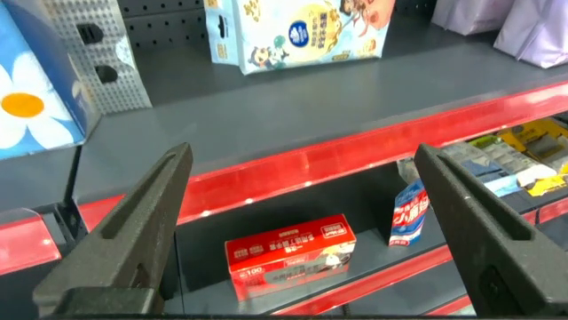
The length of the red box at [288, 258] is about 0.239 metres.
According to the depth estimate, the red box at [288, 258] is 0.517 metres from the camera.
